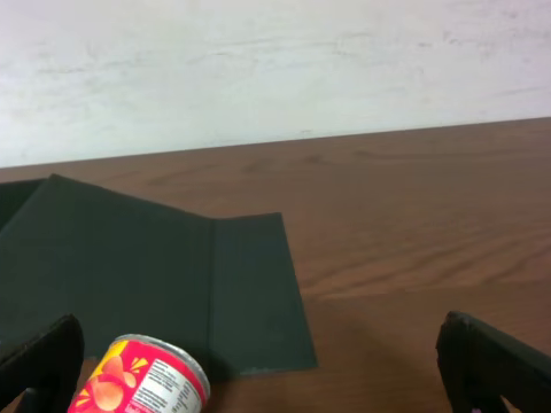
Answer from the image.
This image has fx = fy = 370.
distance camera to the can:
192 mm.
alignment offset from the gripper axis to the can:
56 mm to the left; 90 mm down.
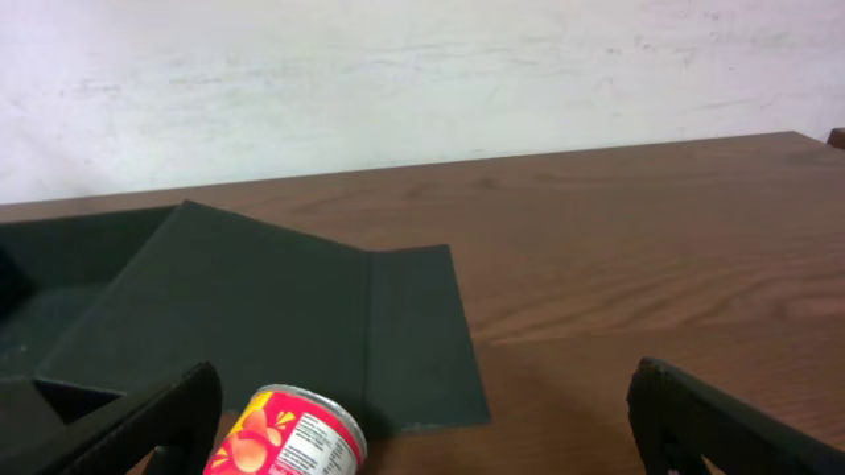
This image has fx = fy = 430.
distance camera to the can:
191 mm.
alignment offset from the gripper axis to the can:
56 mm to the left; 90 mm down.
